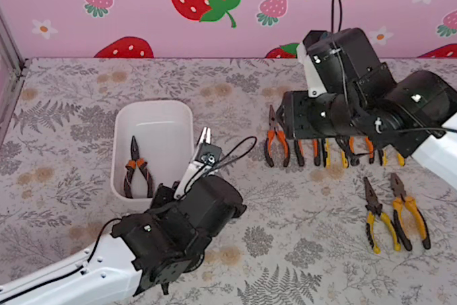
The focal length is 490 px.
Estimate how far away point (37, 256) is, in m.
0.916
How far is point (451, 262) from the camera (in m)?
0.913
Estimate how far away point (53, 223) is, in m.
0.958
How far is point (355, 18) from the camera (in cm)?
118.3
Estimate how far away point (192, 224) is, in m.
0.601
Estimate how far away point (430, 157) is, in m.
0.492
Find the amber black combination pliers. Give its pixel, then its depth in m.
(401, 201), 0.973 m
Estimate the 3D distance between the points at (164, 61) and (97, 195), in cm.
39.3
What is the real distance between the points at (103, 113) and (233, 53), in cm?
35.0
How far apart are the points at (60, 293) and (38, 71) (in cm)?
83.1
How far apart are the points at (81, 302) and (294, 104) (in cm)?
34.9
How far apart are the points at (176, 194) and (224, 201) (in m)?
0.129
